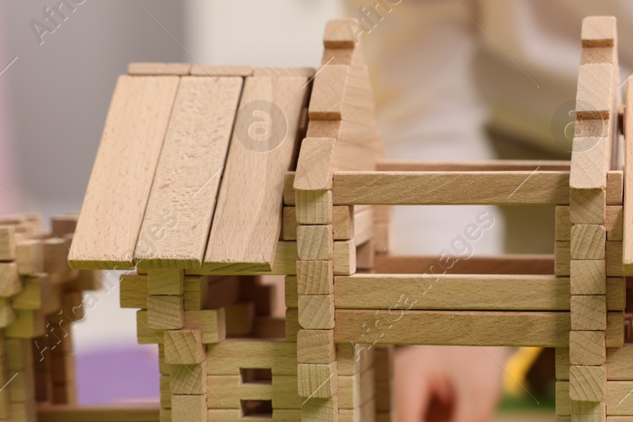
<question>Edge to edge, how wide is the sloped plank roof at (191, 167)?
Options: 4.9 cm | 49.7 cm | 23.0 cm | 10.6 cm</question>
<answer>10.6 cm</answer>
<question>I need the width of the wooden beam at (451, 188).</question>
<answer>1.3 cm</answer>
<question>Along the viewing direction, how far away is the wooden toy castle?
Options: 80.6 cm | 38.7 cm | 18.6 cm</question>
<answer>80.6 cm</answer>
